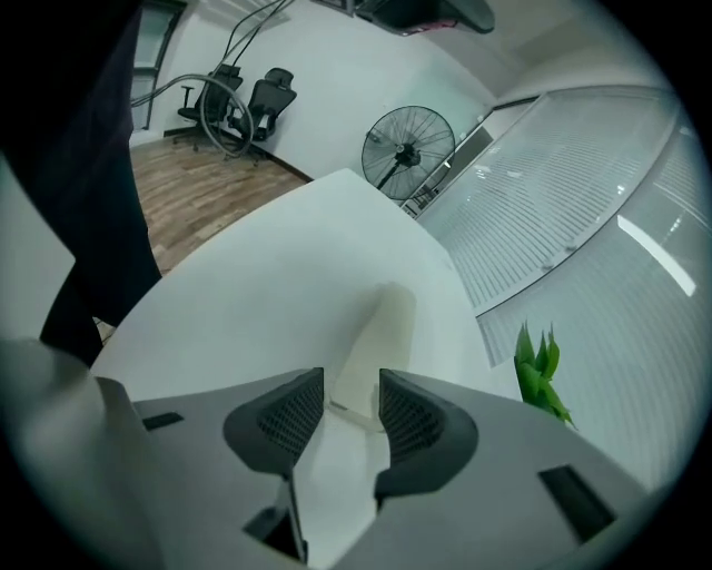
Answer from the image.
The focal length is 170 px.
distance camera pixel (435, 293)
Reply in plain English.
It's 38.7cm away.
Find the real distance, not the image one, between pixel (402, 193) and pixel (477, 278). Reply in plain English.
approx 106.0cm
What distance separates pixel (294, 207) from pixel (350, 143)? Reply in plain English.
They're about 205.9cm apart.
